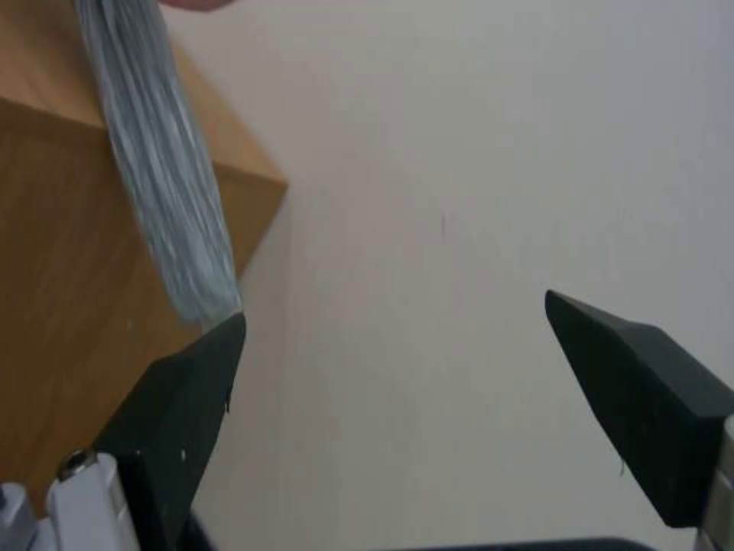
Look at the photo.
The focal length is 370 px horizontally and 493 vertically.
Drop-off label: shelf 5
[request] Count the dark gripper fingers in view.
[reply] Two
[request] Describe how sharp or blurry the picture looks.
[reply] The picture is soft and somewhat blurry overall.
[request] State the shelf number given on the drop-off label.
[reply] Shelf 5
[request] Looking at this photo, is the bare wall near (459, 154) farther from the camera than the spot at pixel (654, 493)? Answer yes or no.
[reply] yes
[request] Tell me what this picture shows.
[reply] A long grey, streaky strip hangs in front of a brown wooden surface beside a plain pale background, with a gripper's dark fingers at the lower edges.
